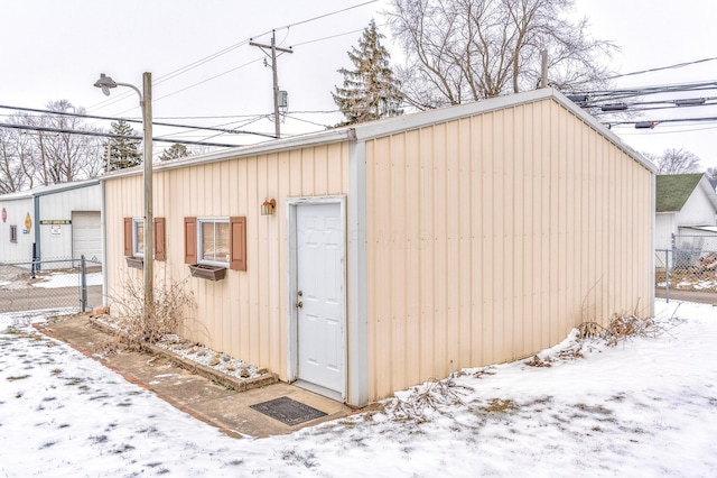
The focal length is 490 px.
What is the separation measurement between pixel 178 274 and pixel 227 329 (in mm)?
1628

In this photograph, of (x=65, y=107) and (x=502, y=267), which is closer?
(x=502, y=267)

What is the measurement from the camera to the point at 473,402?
15.5 ft

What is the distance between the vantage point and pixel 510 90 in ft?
63.1

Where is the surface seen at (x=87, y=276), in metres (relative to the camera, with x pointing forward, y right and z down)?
(16.03, -8.93, 1.24)

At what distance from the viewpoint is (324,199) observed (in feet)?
16.2

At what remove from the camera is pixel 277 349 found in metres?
5.61

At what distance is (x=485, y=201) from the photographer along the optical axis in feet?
19.1

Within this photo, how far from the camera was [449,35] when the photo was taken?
19.5 m

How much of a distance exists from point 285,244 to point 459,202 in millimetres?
2037

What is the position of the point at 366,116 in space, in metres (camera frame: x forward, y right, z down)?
(23.70, 0.41, -5.98)

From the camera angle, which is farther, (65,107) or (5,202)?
(65,107)

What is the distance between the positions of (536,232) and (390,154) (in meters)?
2.79

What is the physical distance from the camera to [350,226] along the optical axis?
467 cm

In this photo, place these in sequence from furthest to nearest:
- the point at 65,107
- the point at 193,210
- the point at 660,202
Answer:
the point at 65,107, the point at 660,202, the point at 193,210

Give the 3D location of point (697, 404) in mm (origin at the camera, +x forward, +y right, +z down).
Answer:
(4617, 3221, 1570)

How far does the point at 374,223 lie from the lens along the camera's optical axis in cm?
470

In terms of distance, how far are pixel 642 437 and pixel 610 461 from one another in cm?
65

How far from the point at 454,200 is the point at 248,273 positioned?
2.68 m

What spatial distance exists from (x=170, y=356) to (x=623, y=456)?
5.28 meters

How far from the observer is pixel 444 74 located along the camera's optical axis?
2009 cm

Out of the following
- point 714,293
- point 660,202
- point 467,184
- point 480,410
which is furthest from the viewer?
point 660,202
